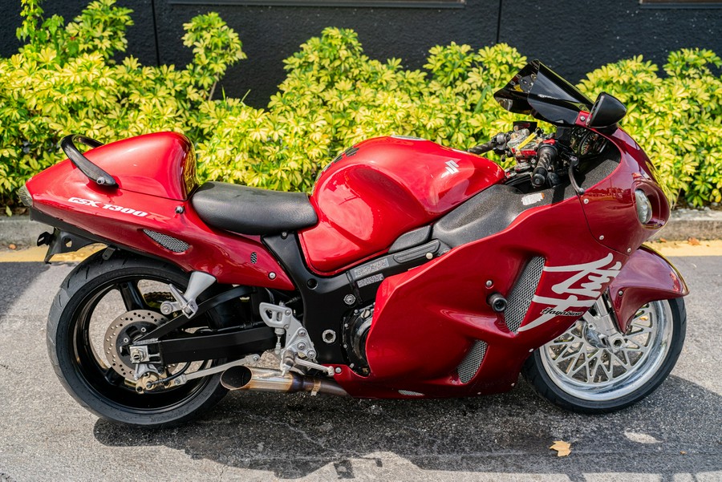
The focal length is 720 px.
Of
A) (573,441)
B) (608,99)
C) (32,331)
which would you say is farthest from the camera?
(32,331)

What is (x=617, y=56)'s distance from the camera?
7.32 metres

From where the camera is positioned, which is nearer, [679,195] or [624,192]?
[624,192]

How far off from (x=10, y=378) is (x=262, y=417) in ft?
4.40

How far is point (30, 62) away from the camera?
18.4 ft

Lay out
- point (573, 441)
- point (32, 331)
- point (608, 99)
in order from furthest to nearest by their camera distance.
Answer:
1. point (32, 331)
2. point (573, 441)
3. point (608, 99)

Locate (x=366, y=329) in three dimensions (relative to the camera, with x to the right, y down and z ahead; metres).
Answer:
(0.02, 0.37, 2.99)

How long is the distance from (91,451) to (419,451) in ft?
4.65

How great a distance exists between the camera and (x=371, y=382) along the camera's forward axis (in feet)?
10.2

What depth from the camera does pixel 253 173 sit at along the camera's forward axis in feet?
16.8

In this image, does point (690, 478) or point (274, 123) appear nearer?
point (690, 478)

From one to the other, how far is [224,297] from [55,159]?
3.17m

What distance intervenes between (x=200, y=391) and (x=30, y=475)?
75 cm

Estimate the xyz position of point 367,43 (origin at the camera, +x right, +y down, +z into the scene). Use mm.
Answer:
(59, -1950, 7105)

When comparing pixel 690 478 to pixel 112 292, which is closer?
pixel 690 478

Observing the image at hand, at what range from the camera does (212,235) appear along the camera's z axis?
2.93 m

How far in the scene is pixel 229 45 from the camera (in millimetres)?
6023

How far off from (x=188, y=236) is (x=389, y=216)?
2.68 ft

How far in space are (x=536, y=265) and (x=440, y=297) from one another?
42cm

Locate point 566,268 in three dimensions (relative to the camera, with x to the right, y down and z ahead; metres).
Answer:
(0.84, 0.11, 2.93)

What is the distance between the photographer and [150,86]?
5738mm

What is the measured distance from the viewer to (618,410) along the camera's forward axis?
343 cm

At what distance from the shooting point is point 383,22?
7074 millimetres
